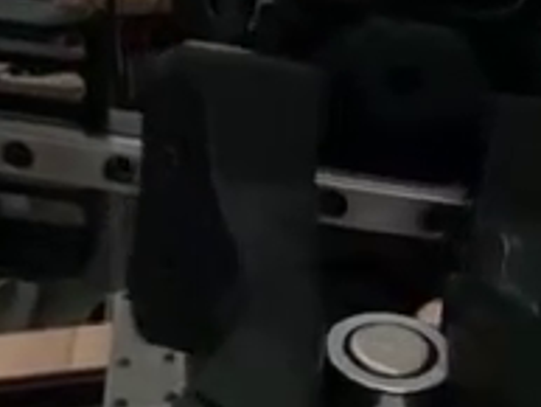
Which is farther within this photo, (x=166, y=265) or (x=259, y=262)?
(x=166, y=265)

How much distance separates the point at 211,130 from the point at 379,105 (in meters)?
0.041

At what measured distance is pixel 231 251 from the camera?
0.445 ft

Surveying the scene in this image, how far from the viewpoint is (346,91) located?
0.175m

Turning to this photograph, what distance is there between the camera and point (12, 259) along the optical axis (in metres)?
0.190

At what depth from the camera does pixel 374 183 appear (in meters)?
0.175

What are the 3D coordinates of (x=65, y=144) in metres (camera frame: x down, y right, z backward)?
(-0.011, -0.039, -0.173)

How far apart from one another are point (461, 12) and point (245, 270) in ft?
0.267

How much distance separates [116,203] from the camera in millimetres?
180

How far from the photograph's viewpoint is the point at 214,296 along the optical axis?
142mm

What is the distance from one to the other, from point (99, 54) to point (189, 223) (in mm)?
43

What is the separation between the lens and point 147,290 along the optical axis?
0.555 feet

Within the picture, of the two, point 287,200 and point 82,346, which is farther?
point 82,346

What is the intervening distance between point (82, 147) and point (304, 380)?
10.6cm

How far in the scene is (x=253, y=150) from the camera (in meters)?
0.148

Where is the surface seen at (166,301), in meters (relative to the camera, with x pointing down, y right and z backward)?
(0.017, -0.019, -0.165)

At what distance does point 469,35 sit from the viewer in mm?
183

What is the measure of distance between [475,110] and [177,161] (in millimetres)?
59

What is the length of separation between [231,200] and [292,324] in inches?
2.07

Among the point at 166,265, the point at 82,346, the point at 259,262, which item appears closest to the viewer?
the point at 259,262

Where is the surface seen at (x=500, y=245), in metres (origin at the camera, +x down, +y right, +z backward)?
(0.007, 0.037, -0.146)

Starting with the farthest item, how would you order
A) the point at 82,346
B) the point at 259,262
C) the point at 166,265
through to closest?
1. the point at 82,346
2. the point at 166,265
3. the point at 259,262
